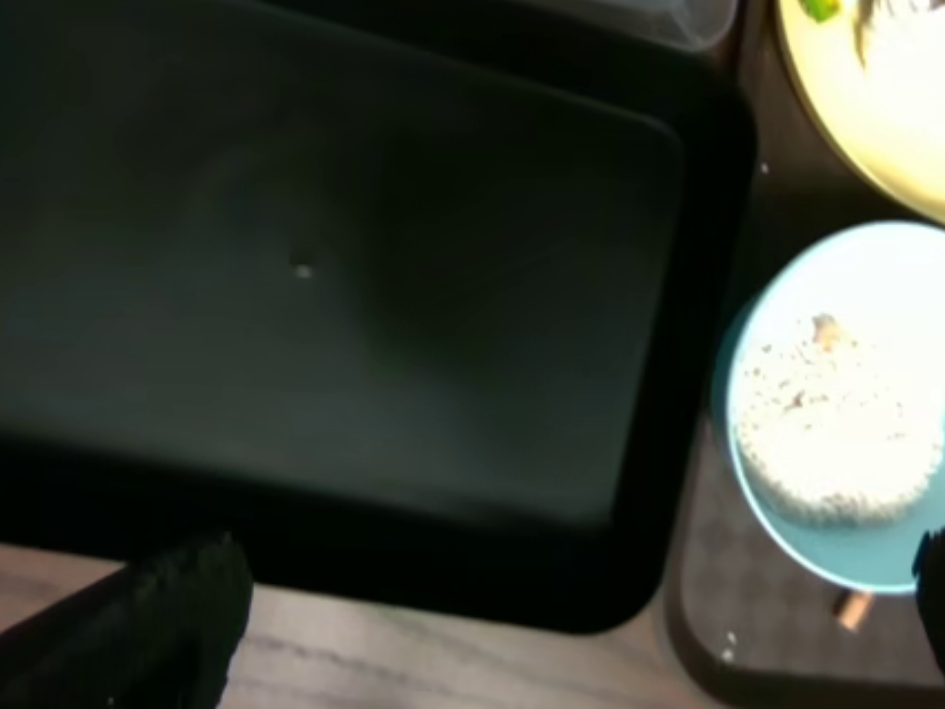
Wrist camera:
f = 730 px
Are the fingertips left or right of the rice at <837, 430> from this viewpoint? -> left
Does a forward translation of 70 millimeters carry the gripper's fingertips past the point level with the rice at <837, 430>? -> no
